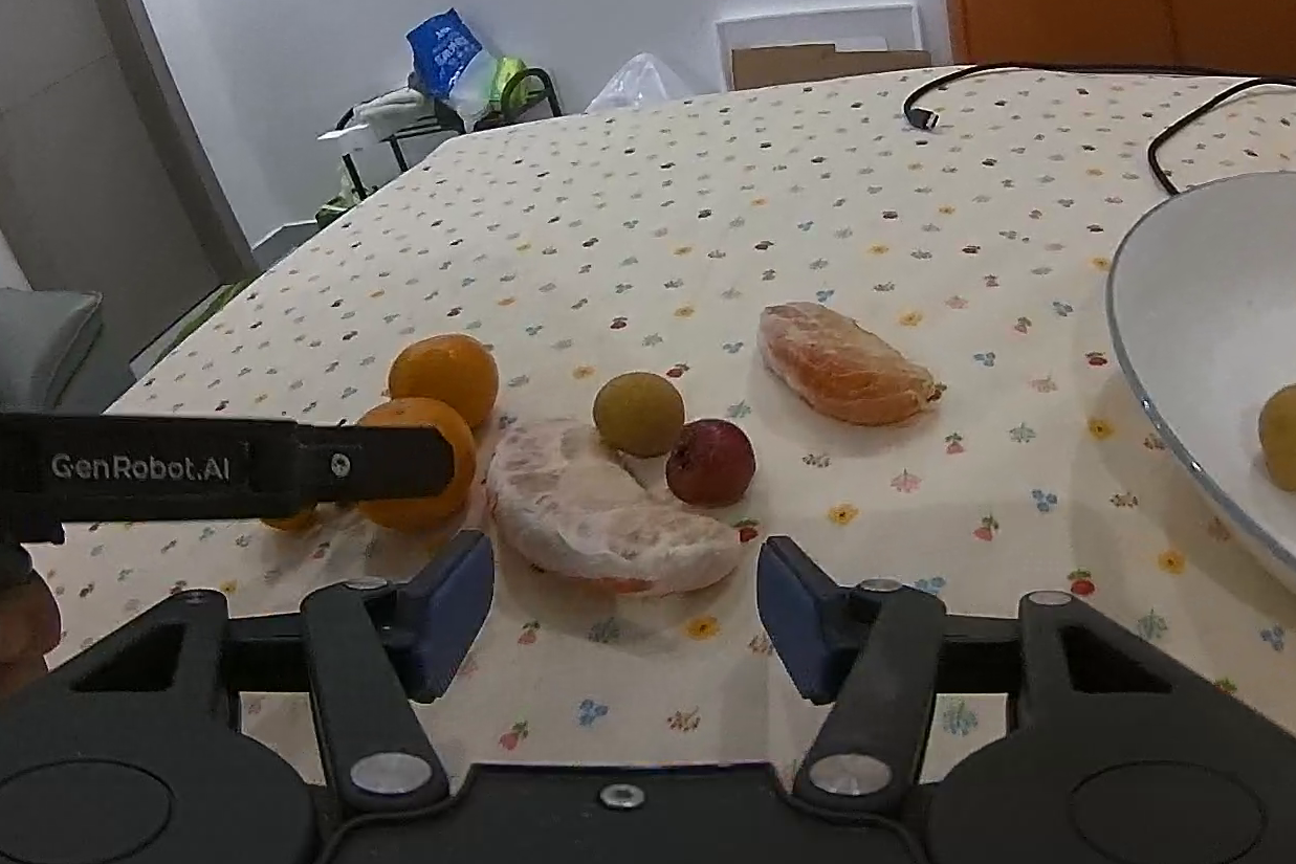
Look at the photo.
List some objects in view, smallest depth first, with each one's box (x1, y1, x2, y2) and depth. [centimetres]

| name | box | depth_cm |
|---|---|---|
| peeled citrus segment | [487, 419, 743, 595] | 20.0 |
| peeled citrus segment | [759, 303, 943, 425] | 21.0 |
| small orange fruit | [358, 397, 477, 533] | 21.4 |
| small orange fruit | [388, 334, 499, 429] | 24.8 |
| cardboard box | [728, 43, 931, 90] | 154.9 |
| clear plastic bag | [587, 53, 691, 113] | 157.3 |
| blue plastic bag | [407, 8, 495, 121] | 174.8 |

